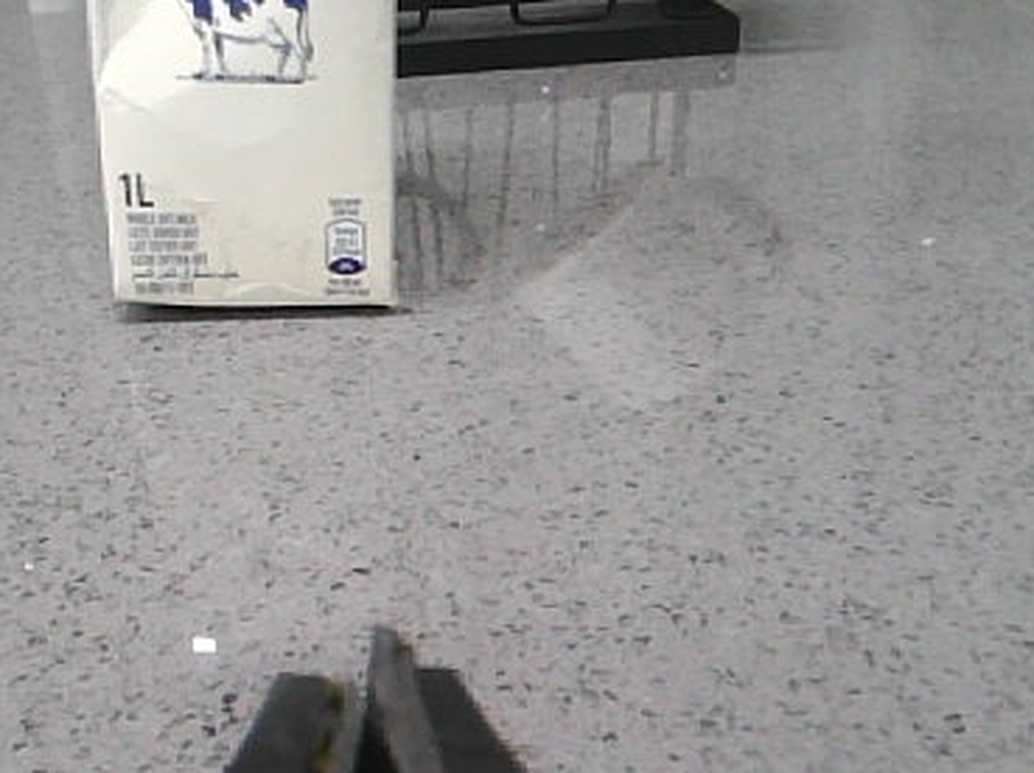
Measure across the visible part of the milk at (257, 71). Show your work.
True size ≈ 7.2 cm
Edge pixels: (91, 71), (393, 71)
Apparent size = 393 - 91 = 302 px
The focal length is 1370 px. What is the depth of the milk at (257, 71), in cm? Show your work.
Distance = focal length * true size / apparent size = 1370 * 7.2 / 302 = 32.7 cm
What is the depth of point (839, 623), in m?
0.234
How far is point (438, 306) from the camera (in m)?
0.363
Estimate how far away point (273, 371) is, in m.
0.333
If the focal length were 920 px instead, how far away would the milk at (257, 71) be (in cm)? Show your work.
Distance = focal length * true size / apparent size = 920 * 7.2 / 302 = 21.9 cm
